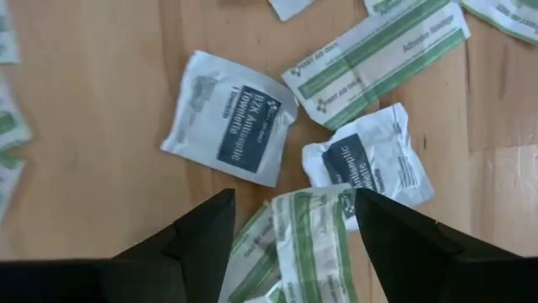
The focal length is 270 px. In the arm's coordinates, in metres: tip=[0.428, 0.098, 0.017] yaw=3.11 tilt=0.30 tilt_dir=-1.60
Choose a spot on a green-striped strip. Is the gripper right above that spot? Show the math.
Green-striped strip: pixel (307, 240)
Where the gripper would land: (296, 189)
Gap right in the picture ≈ 0.006 m
Gap up in the picture ≈ -0.025 m
Picture right, in the arm's axes = (cos(yaw), sin(yaw)) = (cos(3.11), sin(3.11)) = (-1.000, 0.032)
Picture up, in the arm's axes = (-sin(yaw), cos(yaw)) = (-0.032, -1.000)
Move = gap right × picture right + gap up × picture up = 0.006 × (-1.000, 0.032) + (-0.025) × (-0.032, -1.000) = (-0.005, 0.025) m
Goal = tip + move = (0.428, 0.098) + (-0.005, 0.025) = (0.423, 0.123) m
Length of the move = √((-0.005)² + 0.025²) = 0.025 m
Lined up (within 0.02 m)? 0.025 ≥ 0.02, so no
